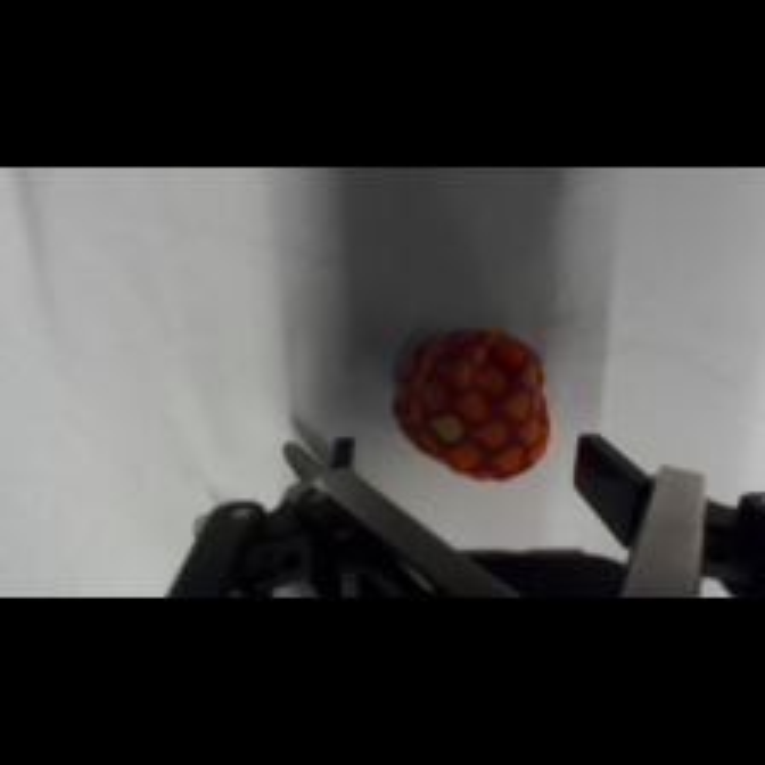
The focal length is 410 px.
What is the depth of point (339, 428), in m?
0.21
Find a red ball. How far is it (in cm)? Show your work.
Location: (473, 404)
Edges: (394, 406), (544, 406)
Span in the image = 544 - 394 = 150 px
Physical span ≈ 6.1 cm
Depth = focal length * physical span / span in the image = 410 * 6.1 / 150 = 16.7 cm
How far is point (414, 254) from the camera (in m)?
0.19
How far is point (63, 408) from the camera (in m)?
0.21
